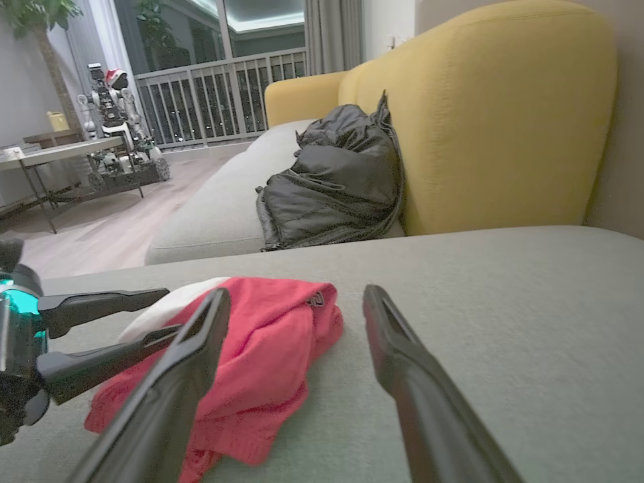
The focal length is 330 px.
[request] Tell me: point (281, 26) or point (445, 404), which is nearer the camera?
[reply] point (445, 404)
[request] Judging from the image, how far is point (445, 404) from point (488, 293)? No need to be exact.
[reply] about 31 centimeters
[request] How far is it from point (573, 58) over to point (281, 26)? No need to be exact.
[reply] about 352 centimeters
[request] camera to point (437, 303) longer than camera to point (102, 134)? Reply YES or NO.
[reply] NO
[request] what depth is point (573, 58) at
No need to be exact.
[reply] about 52 centimeters
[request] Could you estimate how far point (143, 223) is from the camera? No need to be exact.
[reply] about 186 centimeters
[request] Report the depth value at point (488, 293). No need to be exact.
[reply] about 35 centimeters
